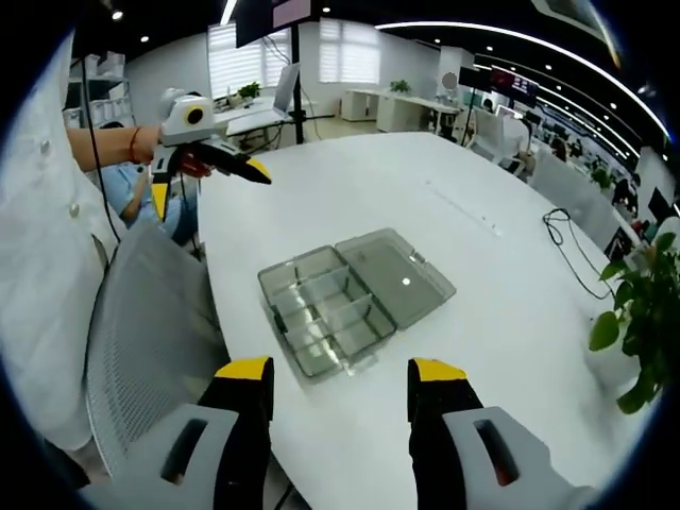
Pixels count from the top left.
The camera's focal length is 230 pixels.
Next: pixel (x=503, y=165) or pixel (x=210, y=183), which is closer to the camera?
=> pixel (x=210, y=183)
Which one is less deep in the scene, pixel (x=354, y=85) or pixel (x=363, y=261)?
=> pixel (x=363, y=261)
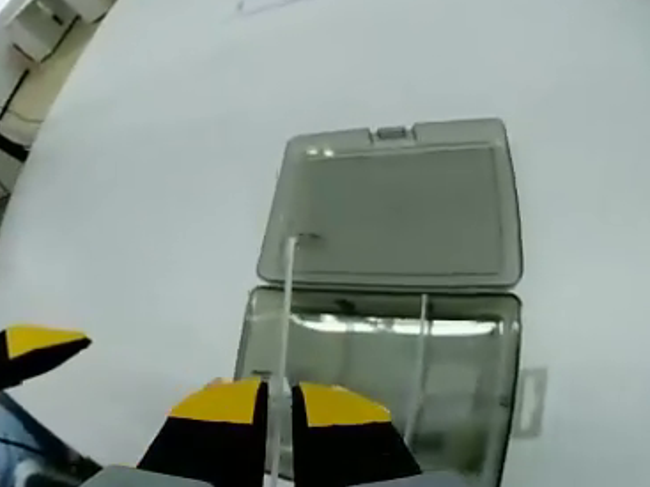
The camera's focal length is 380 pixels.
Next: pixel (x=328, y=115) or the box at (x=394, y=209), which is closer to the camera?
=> box at (x=394, y=209)
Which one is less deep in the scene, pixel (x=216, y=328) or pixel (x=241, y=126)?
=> pixel (x=216, y=328)
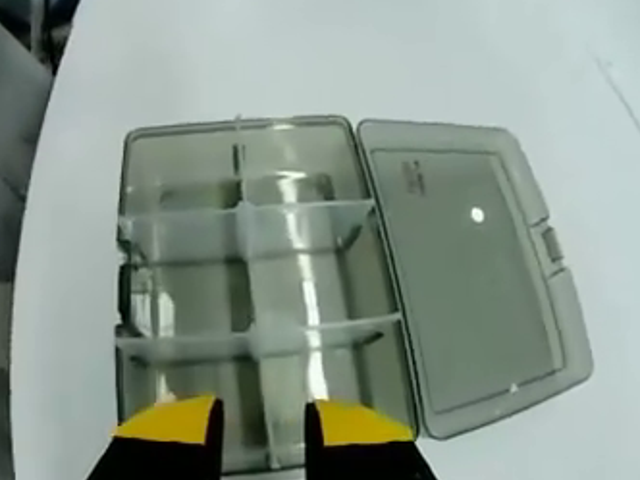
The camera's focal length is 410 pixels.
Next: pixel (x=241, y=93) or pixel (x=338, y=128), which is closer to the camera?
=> pixel (x=338, y=128)
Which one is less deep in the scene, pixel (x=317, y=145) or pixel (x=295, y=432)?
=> pixel (x=295, y=432)
